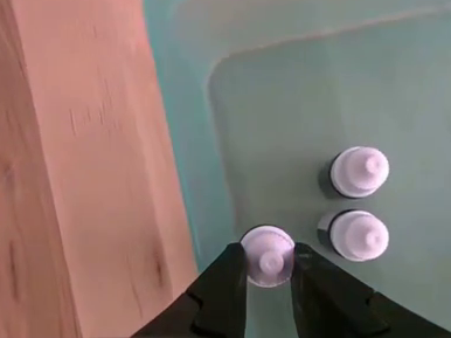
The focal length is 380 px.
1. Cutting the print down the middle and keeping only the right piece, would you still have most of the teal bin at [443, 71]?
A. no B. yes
B. yes
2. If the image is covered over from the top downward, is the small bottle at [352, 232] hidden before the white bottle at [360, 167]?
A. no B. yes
A. no
